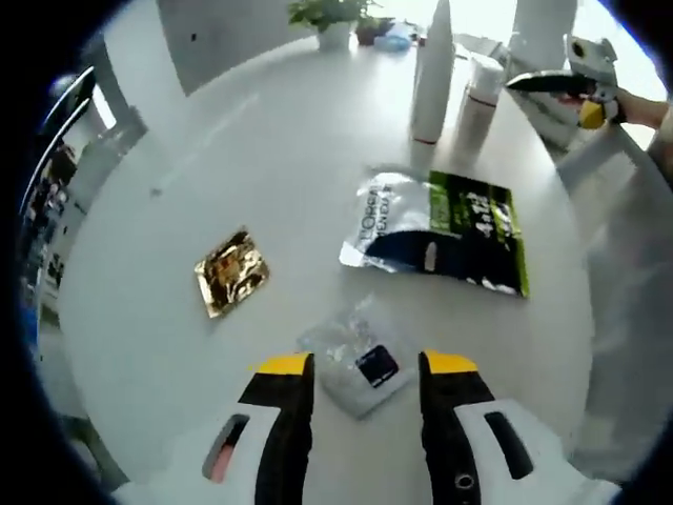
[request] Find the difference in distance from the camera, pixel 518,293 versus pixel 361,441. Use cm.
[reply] 3.9
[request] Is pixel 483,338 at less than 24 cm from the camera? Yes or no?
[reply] Yes.
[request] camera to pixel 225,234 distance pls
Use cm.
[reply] 18.1
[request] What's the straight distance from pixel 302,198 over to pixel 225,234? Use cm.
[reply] 8.1
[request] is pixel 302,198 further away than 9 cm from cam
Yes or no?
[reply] Yes.
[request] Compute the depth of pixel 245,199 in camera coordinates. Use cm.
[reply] 19.9
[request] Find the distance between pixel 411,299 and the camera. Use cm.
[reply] 15.0
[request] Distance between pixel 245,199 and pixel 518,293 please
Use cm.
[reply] 26.5
